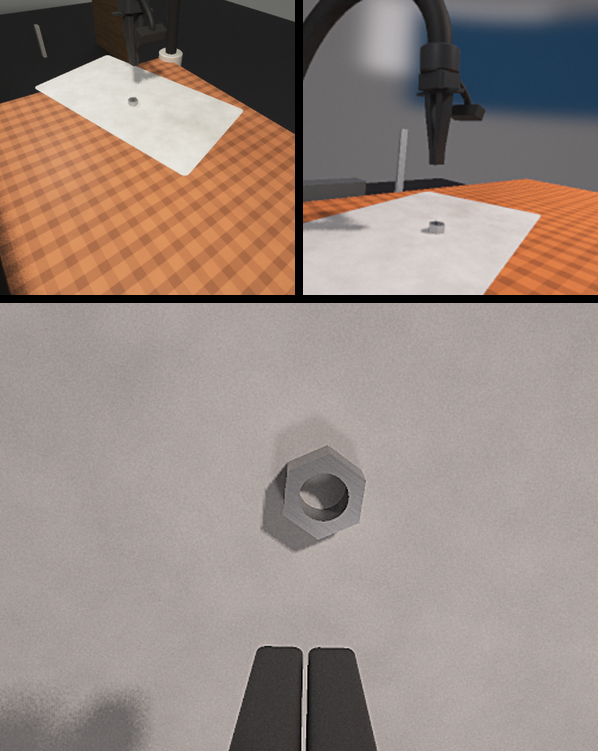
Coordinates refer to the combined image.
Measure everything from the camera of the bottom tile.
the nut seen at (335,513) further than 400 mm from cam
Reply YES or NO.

NO

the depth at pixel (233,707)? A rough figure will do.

Around 235 mm.

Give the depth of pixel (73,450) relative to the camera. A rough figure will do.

Depth: 200 mm.

